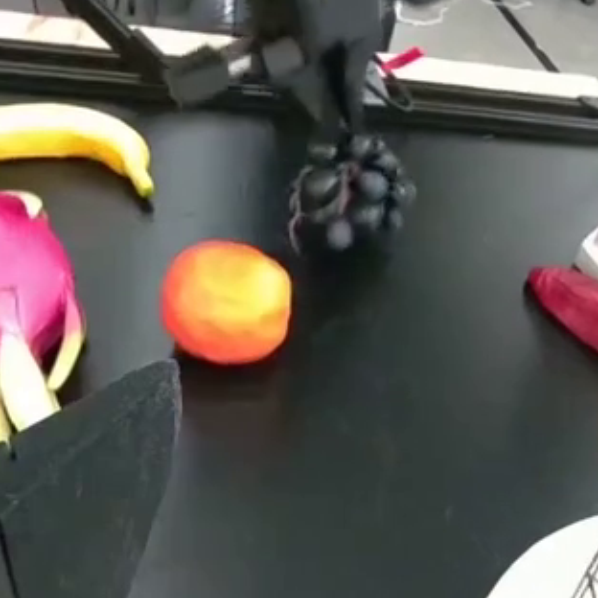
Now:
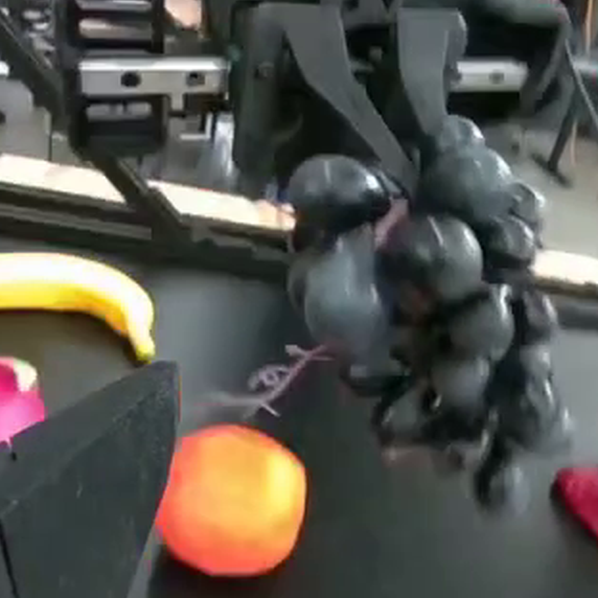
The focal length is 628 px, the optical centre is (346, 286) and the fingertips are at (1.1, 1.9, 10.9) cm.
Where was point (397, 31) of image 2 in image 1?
out of view
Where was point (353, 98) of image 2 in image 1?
out of view
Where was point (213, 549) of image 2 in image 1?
[214, 341]
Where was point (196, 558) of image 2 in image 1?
[201, 349]
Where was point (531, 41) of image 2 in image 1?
out of view
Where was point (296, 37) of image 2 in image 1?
out of view
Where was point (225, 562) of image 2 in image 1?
[226, 352]
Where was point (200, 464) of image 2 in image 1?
[195, 273]
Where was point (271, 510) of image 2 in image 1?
[260, 306]
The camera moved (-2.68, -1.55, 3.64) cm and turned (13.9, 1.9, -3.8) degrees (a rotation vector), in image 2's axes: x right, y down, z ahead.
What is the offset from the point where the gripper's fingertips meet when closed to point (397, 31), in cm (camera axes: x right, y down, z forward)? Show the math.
In image 1: out of view, so can't triangulate
Depth by eye ≈ 19.3 cm
Right of the camera = (x − centre x) × depth ÷ focal length = (397 − 346) × 19.3 ÷ 628 = 1.6 cm
Down from the camera = (y − centre y) × depth ÷ focal length = (31 − 286) × 19.3 ÷ 628 = -7.8 cm
From the fingertips = (right, down, depth) − fingertips = (1.6, -7.8, 19.3) − (1.1, 1.9, 10.9) = (0.5, -9.7, 8.4) cm
Between the fingers? no
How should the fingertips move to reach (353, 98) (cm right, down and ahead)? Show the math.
In image 1: out of view, so can't triangulate
Depth by eye ≈ 17.7 cm
Right of the camera = (x − centre x) × depth ÷ focal length = (353 − 346) × 17.7 ÷ 628 = 0.2 cm
Down from the camera = (y − centre y) × depth ÷ focal length = (98 − 286) × 17.7 ÷ 628 = -5.3 cm
From the fingertips = (right, down, depth) − fingertips = (0.2, -5.3, 17.7) − (1.1, 1.9, 10.9) = (-0.9, -7.2, 6.8) cm
Between the fingers? no
